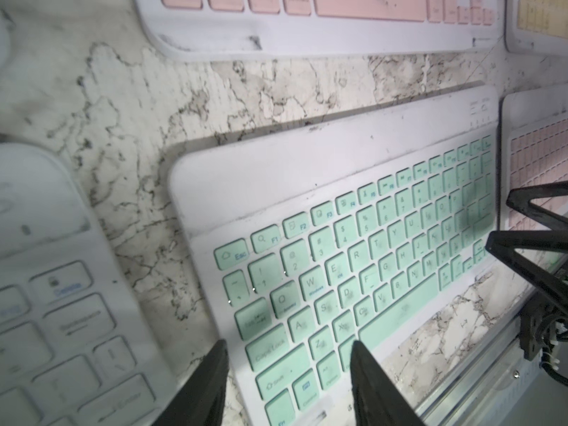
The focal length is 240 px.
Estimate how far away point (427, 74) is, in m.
0.153
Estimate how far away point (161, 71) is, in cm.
8.5
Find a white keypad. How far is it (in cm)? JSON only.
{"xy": [115, 360], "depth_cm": 8.8}
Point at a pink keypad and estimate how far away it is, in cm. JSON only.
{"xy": [548, 154], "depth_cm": 26.1}
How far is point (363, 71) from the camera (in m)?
0.128
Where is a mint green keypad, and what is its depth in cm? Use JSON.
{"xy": [338, 268], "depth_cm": 13.4}
